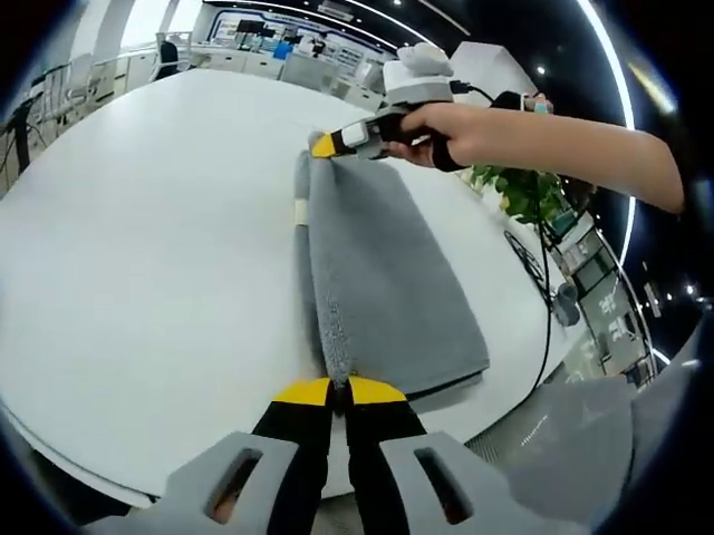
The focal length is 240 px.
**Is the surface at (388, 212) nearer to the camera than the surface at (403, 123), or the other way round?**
surface at (403, 123)

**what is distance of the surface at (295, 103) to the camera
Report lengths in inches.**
21.2

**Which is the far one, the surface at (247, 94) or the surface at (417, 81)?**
surface at (247, 94)

